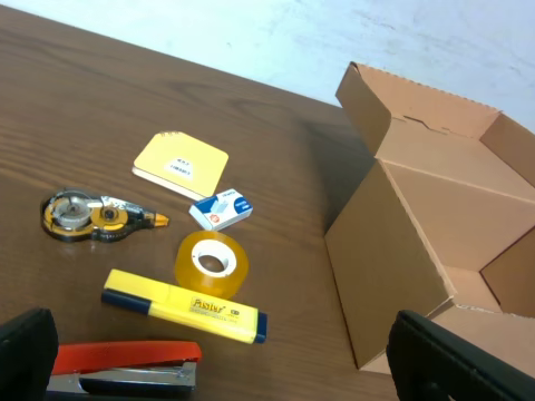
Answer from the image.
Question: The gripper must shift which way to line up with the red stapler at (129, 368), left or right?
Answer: From what I can see, left.

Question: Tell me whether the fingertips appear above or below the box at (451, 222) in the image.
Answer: The fingertips appear below the box at (451, 222) in the image.

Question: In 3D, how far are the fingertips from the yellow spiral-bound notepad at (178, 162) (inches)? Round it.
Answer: Around 11 in, I'd say.

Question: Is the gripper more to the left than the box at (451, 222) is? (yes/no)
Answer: yes

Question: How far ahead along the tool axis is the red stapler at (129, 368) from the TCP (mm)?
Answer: 72 mm along the approach axis.

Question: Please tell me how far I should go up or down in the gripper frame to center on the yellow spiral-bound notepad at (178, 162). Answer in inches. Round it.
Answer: Shift 2 in down.

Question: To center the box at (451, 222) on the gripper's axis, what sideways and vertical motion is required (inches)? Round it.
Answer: It's 9 in right and 4 in down in the gripper's frame.

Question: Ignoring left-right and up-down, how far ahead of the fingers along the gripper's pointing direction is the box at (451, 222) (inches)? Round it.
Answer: About 9 in along the axis.

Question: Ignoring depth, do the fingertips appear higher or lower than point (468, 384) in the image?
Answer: The fingertips are higher in the image.

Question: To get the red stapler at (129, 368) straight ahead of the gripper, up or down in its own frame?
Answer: The gripper should go down.

